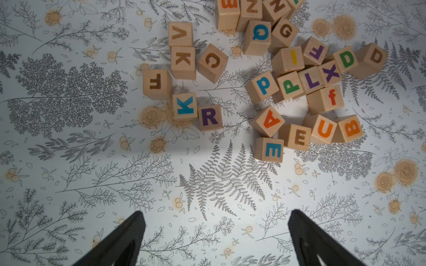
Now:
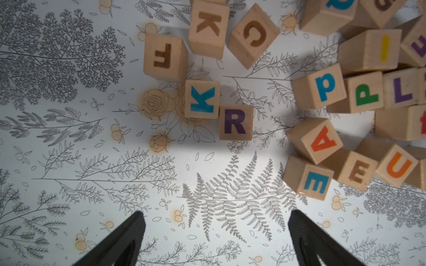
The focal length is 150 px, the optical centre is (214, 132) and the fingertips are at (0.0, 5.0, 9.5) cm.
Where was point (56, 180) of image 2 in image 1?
[76, 190]
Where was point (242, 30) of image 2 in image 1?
[204, 59]
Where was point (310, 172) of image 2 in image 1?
[267, 143]
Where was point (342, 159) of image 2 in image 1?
[288, 131]
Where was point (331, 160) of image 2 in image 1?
[282, 134]
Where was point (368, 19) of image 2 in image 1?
[280, 42]
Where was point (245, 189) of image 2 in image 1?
[228, 170]
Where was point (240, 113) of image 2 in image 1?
[212, 110]
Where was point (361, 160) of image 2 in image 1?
[300, 129]
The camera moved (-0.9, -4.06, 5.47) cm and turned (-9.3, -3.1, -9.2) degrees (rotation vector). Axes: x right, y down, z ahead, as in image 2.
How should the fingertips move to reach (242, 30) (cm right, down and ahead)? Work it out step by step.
In image 1: (204, 59)
Lens distortion: small, but non-square pixels can throw off triangulation
Depth by eye ≈ 12.2 cm
Right of the camera ≈ 2.3 cm
Down from the camera ≈ -7.8 cm
Offset = (right, down, depth) − fingertips = (2.3, -7.8, 12.2) − (0.0, 5.0, 9.5) = (2.3, -12.8, 2.7) cm
If I closed now, would that point be between the fingertips? no
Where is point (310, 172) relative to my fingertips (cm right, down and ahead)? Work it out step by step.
In image 1: (267, 143)
Lens distortion: small
Corrected for the turn = (267, 143) rotated by (9.3, 3.1, 9.2) degrees = (276, 128)
Parallax in y = 128 − 172 = -44 px
Pixels from centre = 128 − 132 = -4 px
Depth = (focal length × move down − pixels from centre × move ahead) / parallax = (150 × (-4.06) − (-4) × 5.47) / (-44) = (-609 − (-21.88)) / (-44) = -587.12 / (-44) = 13.3 cm
Right of the camera ≈ 8.5 cm
Down from the camera ≈ 3.3 cm
Offset = (right, down, depth) − fingertips = (8.5, 3.3, 13.3) − (0.0, 5.0, 9.5) = (8.5, -1.7, 3.8) cm
If I closed now, would that point be between the fingertips? no
